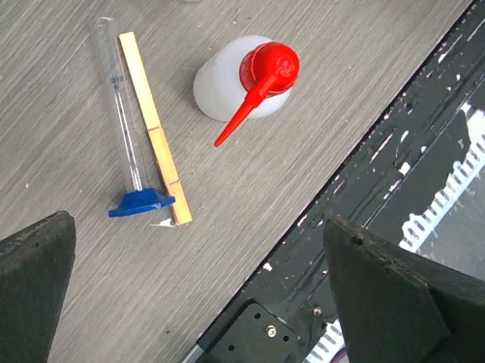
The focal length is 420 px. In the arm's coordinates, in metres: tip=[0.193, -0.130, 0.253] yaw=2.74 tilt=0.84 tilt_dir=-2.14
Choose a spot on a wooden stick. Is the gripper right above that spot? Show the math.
Wooden stick: at (161, 147)
Where the gripper would land: (154, 177)
Offset right in the image: about 0.005 m
Offset up in the image: about 0.028 m
Image right, in the arm's axes = (cos(yaw), sin(yaw)) = (cos(2.74), sin(2.74)) = (-0.920, 0.391)
Image up, in the arm's axes = (-sin(yaw), cos(yaw)) = (-0.391, -0.920)
Move = offset right * image right + offset up * image up = 0.005 * (-0.920, 0.391) + 0.028 * (-0.391, -0.920) = (-0.016, -0.024) m
Goal = tip + move = (0.193, -0.130) + (-0.016, -0.024) = (0.177, -0.154) m
Distance to move = sqrt((-0.016)^2 + (-0.024)^2) = 0.029 m
Lined up (within 0.02 m)? 0.029 >= 0.02, so no
